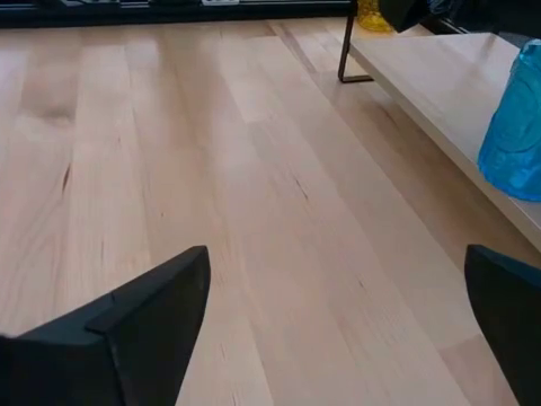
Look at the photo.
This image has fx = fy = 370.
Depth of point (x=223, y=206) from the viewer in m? Roughly 0.266 meters
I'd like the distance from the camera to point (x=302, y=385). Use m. Roughly 0.182 meters
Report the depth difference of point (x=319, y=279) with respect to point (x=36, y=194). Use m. Roughly -0.042 meters
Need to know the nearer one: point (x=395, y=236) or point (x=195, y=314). Point (x=195, y=314)
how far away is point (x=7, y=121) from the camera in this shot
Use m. Roughly 0.327 meters
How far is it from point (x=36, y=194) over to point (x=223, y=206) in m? Roughly 0.130 meters
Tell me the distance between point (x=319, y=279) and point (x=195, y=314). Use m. Roughly 0.142 meters
